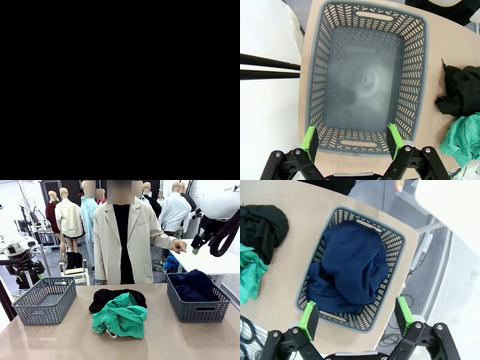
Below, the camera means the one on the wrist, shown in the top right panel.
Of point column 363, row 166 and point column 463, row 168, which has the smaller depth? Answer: Point column 363, row 166
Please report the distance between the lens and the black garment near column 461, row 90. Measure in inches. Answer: 12.0 inches
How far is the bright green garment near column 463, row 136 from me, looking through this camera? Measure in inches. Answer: 12.9 inches
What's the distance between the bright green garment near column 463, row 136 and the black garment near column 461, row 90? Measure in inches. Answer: 6.1 inches
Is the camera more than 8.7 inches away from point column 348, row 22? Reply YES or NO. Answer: YES
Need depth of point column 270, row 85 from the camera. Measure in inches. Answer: 25.7 inches
